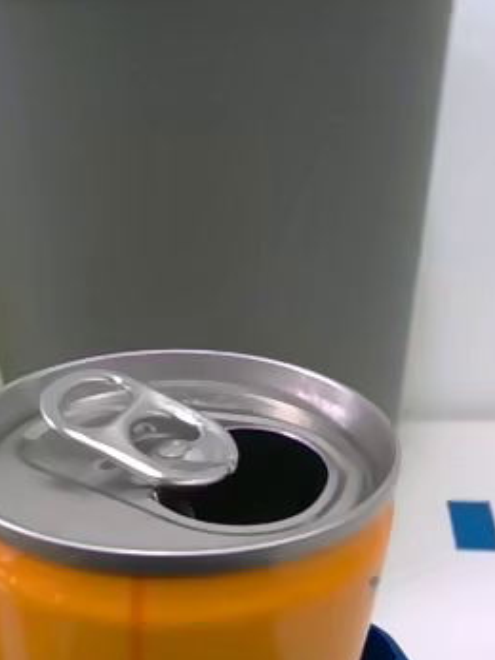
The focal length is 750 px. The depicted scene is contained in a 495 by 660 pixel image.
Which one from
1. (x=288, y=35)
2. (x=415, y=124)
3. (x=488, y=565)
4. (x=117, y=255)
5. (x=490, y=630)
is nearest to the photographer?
(x=288, y=35)

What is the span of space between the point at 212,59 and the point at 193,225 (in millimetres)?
46

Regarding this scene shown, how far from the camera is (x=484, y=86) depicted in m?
0.385

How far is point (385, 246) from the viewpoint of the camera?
25.9 centimetres

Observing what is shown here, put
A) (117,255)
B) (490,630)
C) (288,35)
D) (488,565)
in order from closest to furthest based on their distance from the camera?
(288,35)
(117,255)
(490,630)
(488,565)

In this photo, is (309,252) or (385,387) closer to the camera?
(309,252)

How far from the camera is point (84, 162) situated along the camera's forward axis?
21.3 centimetres

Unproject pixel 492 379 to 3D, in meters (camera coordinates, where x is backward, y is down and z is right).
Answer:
(-0.439, 0.029, 0.139)

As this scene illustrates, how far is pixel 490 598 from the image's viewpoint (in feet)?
0.970

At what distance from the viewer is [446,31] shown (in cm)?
25.9

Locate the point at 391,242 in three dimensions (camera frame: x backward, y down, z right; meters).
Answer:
(-0.261, -0.029, 0.048)

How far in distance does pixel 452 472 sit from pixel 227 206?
8.85 inches

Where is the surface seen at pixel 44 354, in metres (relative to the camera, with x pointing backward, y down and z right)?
(-0.252, 0.009, -0.070)

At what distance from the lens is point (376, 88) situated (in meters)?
0.228

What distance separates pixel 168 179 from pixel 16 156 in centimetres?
4.6

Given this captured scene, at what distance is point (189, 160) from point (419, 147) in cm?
8.7

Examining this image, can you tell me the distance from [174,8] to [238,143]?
0.040m

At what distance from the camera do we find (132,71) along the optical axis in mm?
201

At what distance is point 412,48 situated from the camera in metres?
0.235

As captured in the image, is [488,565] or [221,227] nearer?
[221,227]

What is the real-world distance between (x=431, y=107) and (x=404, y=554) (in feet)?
0.597

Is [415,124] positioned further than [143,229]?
Yes

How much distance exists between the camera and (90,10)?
19.3 centimetres
